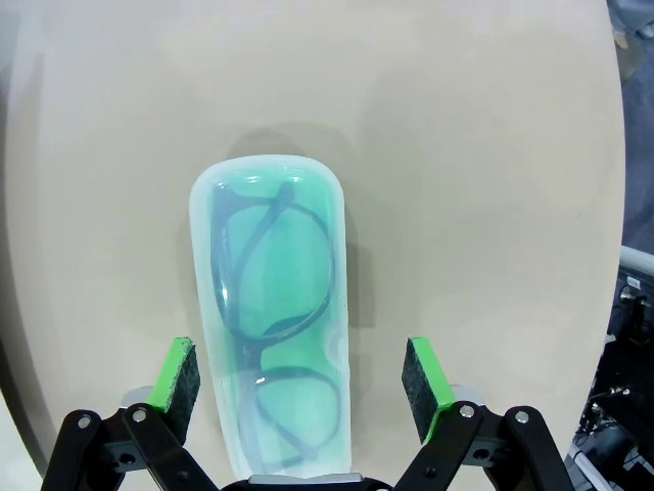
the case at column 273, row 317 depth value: 5.7 in
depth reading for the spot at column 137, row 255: 6.4 in
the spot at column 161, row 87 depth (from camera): 5.8 in
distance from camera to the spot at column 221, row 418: 6.6 in
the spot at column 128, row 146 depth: 6.0 in
